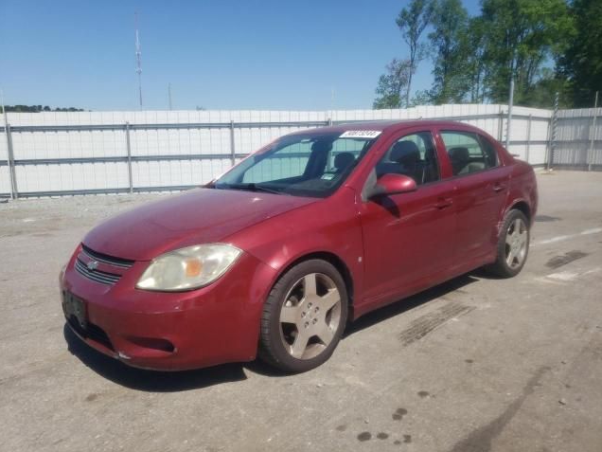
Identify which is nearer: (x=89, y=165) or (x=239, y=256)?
(x=239, y=256)

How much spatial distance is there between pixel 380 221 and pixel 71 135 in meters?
12.1

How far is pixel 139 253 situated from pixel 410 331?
204 centimetres

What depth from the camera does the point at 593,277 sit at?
4886mm

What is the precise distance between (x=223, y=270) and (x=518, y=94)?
42715 millimetres

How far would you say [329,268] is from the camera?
3.04 metres

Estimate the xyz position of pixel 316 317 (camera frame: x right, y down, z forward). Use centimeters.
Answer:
(10, 58, 304)

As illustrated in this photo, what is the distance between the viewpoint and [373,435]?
2.36 meters

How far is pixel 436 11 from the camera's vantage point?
41269mm

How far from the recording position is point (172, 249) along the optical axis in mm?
2662

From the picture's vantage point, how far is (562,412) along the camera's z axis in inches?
98.9

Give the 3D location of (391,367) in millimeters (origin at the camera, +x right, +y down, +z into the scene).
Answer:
(570, 889, 3048)

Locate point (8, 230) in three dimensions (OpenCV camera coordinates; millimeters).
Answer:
(-5270, 86, 8726)

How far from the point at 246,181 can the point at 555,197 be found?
10.5 meters

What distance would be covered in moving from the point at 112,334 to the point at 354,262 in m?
1.53

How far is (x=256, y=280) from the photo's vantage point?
8.78 ft

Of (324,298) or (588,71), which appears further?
(588,71)

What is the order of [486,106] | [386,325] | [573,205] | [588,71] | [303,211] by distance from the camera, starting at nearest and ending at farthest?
[303,211] < [386,325] < [573,205] < [486,106] < [588,71]

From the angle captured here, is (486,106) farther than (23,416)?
Yes

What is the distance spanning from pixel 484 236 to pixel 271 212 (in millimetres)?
2313

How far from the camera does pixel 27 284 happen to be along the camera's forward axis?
510 cm

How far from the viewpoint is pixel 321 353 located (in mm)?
3081

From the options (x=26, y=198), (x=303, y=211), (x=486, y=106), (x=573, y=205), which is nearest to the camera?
(x=303, y=211)
